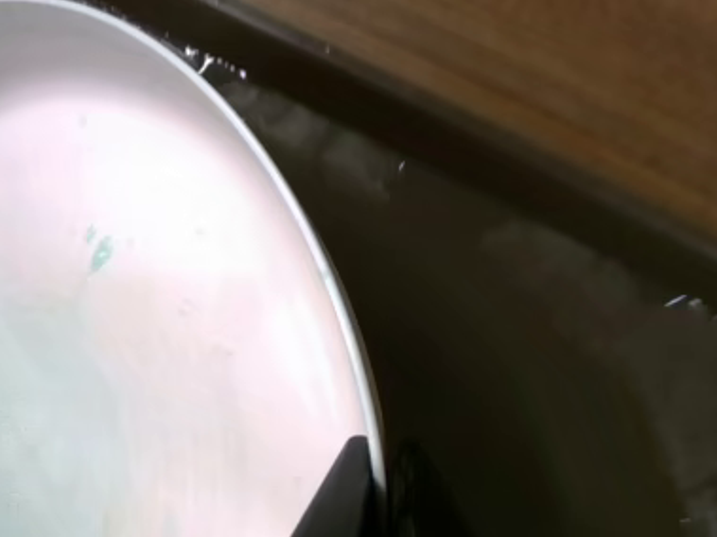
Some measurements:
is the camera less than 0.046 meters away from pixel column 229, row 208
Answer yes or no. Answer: no
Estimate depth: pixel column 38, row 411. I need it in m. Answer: 0.135
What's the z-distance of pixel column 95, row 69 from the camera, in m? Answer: 0.122
